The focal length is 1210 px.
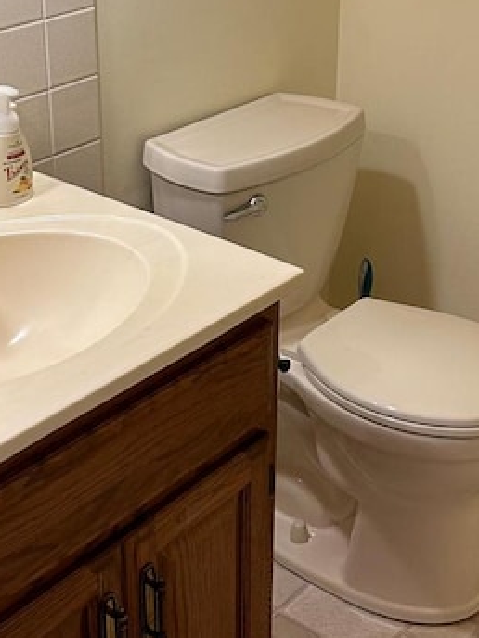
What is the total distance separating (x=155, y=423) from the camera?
1.44 m

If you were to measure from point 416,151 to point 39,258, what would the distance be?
3.48 ft

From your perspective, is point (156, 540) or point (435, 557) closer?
point (156, 540)

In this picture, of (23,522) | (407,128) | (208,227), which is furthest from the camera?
(407,128)

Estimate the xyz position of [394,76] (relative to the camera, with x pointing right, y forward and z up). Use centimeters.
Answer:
(32, 242, 50)

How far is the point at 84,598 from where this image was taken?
143 centimetres

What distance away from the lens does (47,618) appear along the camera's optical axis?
1393 millimetres

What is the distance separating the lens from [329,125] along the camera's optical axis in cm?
215

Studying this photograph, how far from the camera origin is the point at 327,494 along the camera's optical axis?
230 cm

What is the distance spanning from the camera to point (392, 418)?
1957 millimetres

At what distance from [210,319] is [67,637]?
40 centimetres

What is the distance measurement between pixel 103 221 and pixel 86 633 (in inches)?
21.1

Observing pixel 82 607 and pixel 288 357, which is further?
pixel 288 357

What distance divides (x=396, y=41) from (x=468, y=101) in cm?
20

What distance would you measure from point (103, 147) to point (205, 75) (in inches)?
10.4

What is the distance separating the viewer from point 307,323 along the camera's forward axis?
7.49 feet

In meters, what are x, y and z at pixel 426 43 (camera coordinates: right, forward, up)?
(0.37, 2.34, 0.55)

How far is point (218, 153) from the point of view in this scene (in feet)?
6.62

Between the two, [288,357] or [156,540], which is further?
[288,357]

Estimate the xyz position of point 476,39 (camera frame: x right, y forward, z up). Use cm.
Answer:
(46, 227, 54)

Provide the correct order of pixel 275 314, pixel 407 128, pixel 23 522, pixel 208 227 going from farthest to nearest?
pixel 407 128 → pixel 208 227 → pixel 275 314 → pixel 23 522

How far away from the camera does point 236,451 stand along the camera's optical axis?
1603 millimetres

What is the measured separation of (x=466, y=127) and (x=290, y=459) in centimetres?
74
